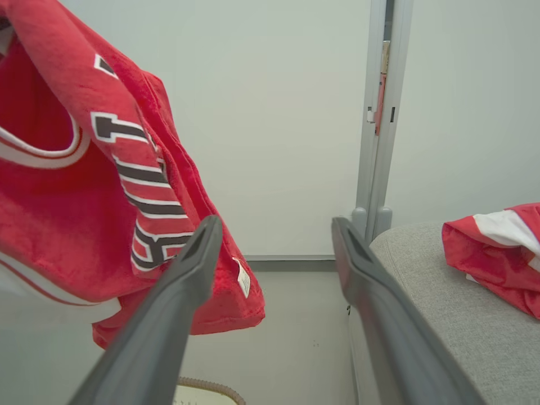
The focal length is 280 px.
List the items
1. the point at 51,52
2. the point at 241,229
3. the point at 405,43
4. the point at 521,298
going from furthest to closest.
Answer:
the point at 241,229 > the point at 405,43 > the point at 521,298 > the point at 51,52

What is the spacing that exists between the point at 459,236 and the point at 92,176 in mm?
363

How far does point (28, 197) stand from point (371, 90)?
66.6 cm

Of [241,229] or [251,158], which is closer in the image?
[251,158]

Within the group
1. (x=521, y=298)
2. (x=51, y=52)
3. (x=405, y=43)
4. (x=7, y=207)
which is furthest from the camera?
(x=405, y=43)

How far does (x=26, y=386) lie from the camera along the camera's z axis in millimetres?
584

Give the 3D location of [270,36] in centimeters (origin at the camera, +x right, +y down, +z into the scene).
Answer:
(0.1, -36.6, 60.0)

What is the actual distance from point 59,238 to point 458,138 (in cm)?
78.9

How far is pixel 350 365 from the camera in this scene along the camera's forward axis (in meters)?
0.597

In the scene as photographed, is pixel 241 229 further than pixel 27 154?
Yes

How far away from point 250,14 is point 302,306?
2.379 ft

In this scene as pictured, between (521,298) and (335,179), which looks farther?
(335,179)

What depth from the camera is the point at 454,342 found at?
271 mm

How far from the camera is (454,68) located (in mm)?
601

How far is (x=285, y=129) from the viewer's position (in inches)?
26.98

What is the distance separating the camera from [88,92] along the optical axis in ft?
0.420

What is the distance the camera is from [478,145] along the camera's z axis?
0.665 meters

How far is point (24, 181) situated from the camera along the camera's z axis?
0.483ft

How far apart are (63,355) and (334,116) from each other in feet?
2.921

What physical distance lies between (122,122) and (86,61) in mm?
34

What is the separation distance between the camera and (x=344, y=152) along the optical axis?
0.700m

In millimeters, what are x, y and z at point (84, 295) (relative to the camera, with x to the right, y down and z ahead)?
(-117, 59, 169)

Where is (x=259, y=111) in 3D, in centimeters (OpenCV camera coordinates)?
(-2.6, -22.3, 67.0)
